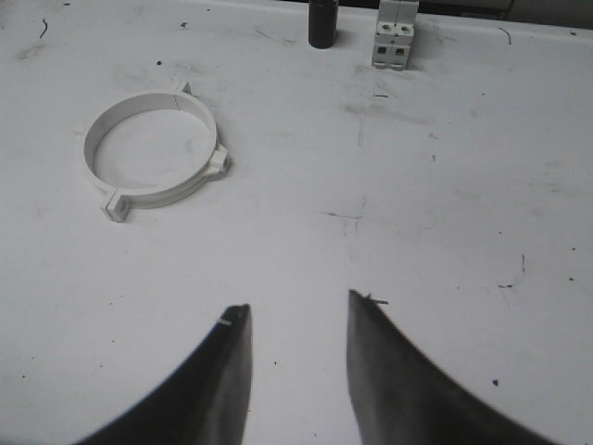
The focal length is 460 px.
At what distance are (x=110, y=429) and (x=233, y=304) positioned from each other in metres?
0.283

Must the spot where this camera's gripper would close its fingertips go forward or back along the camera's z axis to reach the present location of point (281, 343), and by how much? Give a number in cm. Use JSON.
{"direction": "forward", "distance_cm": 21.2}

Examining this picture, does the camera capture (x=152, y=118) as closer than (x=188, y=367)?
No

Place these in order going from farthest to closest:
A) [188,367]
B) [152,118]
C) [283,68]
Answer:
[283,68] > [152,118] > [188,367]

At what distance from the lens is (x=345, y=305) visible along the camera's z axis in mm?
342

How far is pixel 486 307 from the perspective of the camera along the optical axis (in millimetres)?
339

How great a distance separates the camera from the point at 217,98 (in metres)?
0.457

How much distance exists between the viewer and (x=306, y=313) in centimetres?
33.9

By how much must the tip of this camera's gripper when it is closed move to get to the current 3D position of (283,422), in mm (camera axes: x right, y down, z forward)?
(-9, 106, 185)

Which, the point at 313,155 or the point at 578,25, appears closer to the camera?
the point at 313,155

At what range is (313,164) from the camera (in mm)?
412

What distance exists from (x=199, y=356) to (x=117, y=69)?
46.1cm

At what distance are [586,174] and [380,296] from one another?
0.218 meters

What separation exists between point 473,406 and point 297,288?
0.930 ft

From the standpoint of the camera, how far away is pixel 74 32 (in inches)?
20.16

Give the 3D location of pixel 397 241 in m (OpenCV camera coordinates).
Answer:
(0.084, 0.024, 0.369)

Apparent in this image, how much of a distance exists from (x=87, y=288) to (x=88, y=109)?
192 millimetres

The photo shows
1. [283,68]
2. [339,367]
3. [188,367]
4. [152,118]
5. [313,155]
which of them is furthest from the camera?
[283,68]

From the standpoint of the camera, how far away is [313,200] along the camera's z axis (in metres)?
0.392

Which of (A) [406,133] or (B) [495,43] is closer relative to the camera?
(A) [406,133]

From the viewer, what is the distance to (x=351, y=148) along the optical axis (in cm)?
42.0

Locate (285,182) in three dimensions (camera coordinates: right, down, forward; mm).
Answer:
(-7, -26, 403)

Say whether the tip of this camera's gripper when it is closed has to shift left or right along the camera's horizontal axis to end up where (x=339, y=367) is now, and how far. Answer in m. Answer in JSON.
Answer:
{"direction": "right", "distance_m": 0.029}

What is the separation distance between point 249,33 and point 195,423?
49.6 centimetres

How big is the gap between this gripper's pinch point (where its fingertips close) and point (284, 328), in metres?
0.224

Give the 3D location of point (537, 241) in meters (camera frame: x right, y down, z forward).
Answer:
(0.195, 0.024, 0.367)

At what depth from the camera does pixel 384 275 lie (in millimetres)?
354
